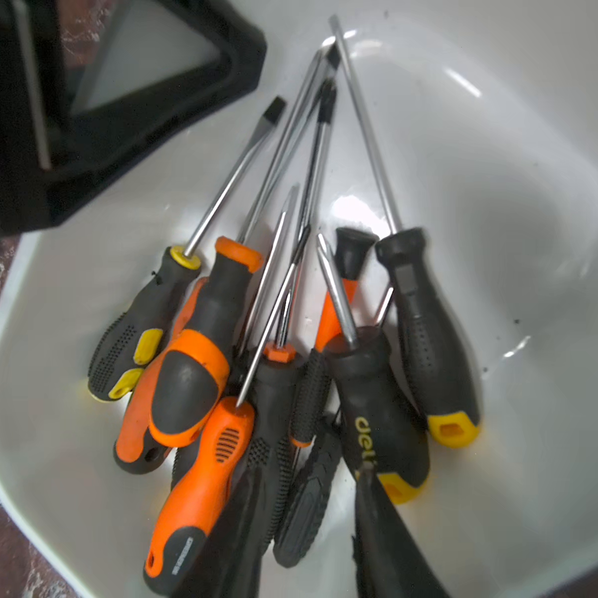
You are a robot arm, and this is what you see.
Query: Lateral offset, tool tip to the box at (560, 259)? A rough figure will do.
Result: Right by 0.09 m
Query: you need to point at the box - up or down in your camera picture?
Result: Up
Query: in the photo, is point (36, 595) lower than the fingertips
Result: Yes
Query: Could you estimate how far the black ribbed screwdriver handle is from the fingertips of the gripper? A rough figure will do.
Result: 0.07 m
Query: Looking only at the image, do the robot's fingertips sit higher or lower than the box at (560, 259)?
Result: Lower
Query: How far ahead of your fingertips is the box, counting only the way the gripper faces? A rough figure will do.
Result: 0.05 m
